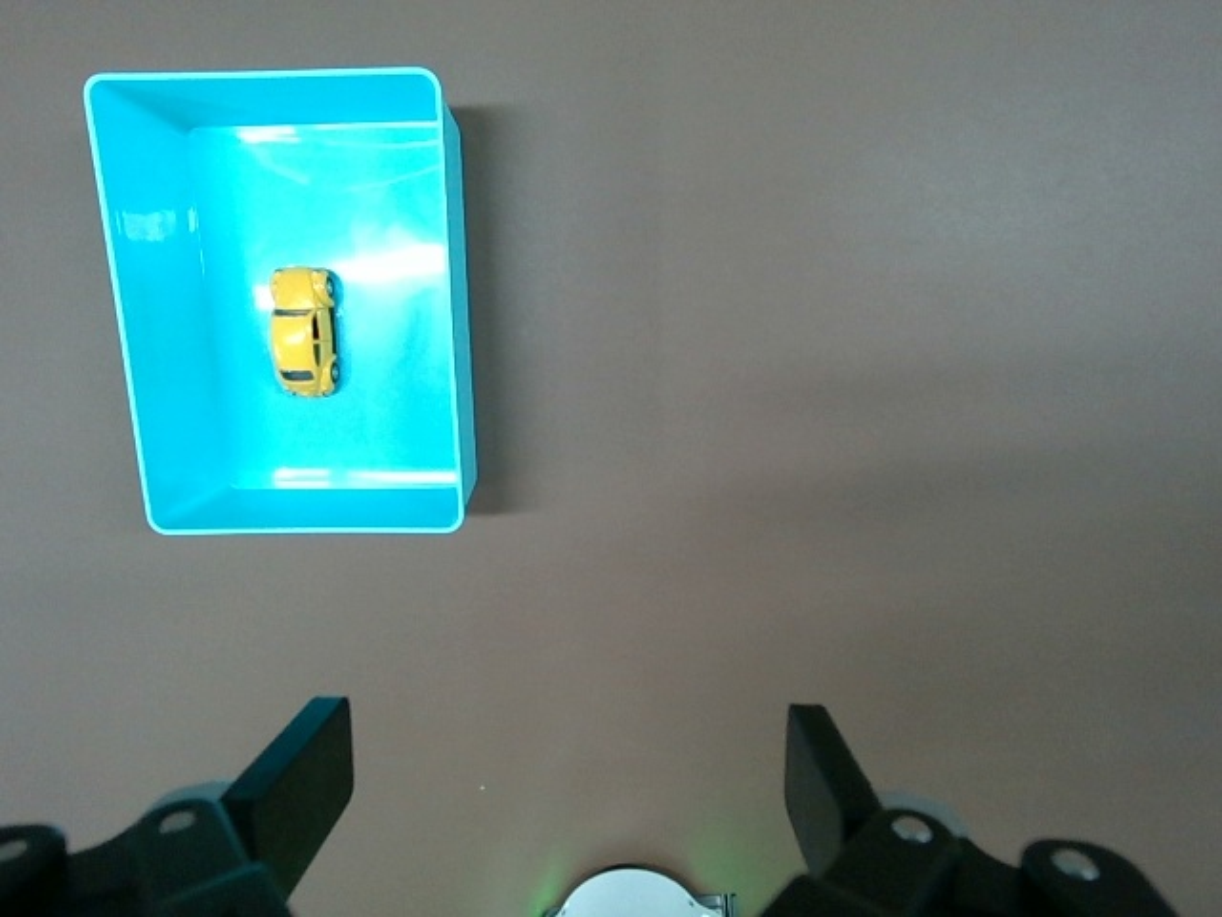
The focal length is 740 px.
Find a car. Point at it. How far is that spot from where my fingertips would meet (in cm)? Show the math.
Where the fingertips would meet: at (570, 746), depth ~ 16.4 cm
Car: at (302, 291), depth ~ 58.9 cm
Forward = object depth - fingertip depth = 58.9 - 16.4 = 42.5 cm
Right of the fingertips ~ -24.1 cm
Down from the fingertips ~ -20.3 cm
Total distance = sqrt(forward**2 + right**2 + down**2) = sqrt(42.5**2 + (-24.1)**2 + (-20.3)**2) = 52.9 cm
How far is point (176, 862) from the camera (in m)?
0.097
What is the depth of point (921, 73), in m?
0.573
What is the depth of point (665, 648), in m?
0.674
